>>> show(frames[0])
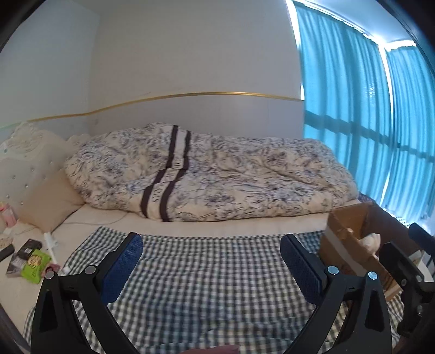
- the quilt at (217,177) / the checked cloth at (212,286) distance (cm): 57.6
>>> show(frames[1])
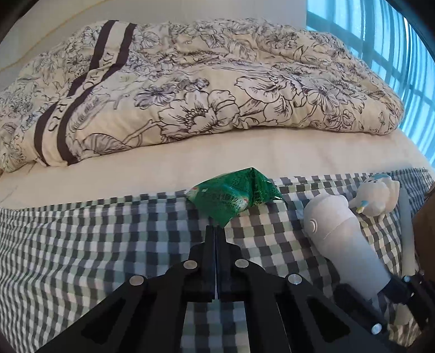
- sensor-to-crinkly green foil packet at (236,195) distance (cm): 12.6
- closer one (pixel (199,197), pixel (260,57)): pixel (199,197)
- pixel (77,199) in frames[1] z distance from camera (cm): 16.9
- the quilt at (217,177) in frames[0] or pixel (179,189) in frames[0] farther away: quilt at (217,177) in frames[0]
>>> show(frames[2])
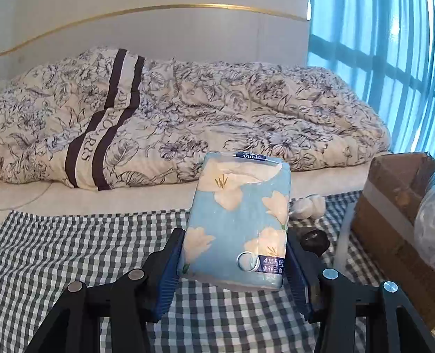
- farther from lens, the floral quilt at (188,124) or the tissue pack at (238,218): floral quilt
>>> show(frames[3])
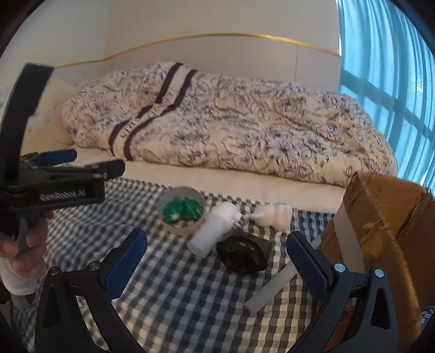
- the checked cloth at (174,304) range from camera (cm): 16.2
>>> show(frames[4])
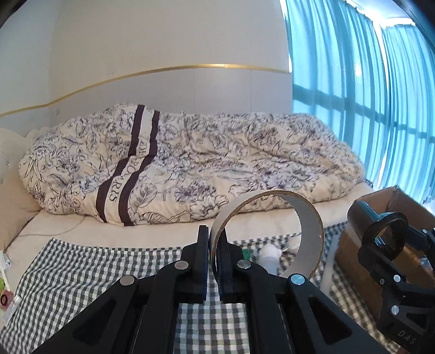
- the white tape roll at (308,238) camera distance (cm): 12.9
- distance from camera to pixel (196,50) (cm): 98.3
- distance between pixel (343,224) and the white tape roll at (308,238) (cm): 39.0
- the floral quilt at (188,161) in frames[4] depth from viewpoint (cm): 70.4
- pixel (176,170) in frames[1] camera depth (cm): 20.3
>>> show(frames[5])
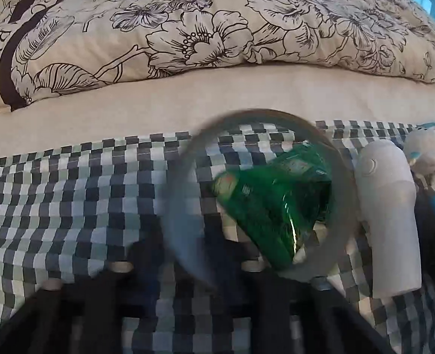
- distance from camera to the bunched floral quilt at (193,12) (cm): 19.9
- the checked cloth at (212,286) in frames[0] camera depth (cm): 35.0
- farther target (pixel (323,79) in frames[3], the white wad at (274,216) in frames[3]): pixel (323,79) in frames[3]
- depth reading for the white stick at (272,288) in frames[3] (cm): 17.7
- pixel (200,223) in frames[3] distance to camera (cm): 25.7
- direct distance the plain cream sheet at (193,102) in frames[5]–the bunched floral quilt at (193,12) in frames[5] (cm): 10.5
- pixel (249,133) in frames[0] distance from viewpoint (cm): 128.9
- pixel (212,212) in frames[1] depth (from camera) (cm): 13.2
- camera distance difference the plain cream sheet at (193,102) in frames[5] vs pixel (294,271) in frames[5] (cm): 9.4
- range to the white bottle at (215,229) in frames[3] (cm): 24.1
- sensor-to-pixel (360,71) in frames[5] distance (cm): 26.5
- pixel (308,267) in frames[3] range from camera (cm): 7.3
